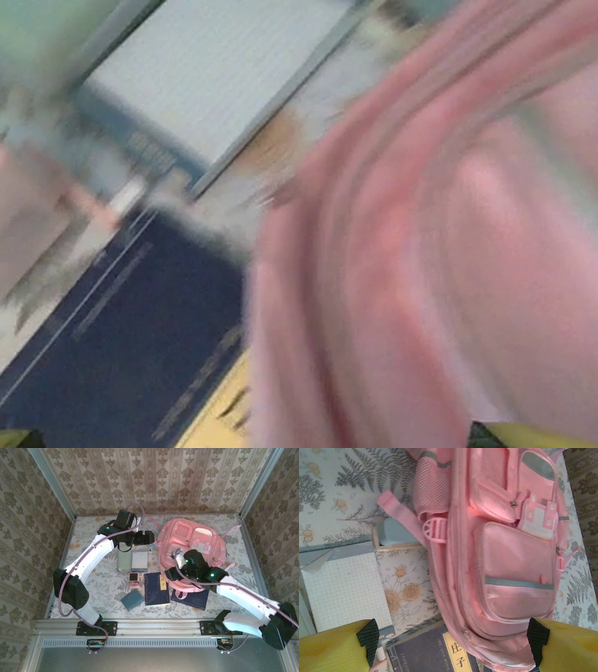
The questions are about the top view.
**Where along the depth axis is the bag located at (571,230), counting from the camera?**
approx. 176 mm

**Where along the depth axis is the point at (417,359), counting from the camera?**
approx. 178 mm

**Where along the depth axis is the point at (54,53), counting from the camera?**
approx. 312 mm

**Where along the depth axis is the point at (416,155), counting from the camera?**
approx. 196 mm

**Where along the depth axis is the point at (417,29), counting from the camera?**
approx. 323 mm

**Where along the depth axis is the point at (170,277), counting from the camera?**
approx. 276 mm

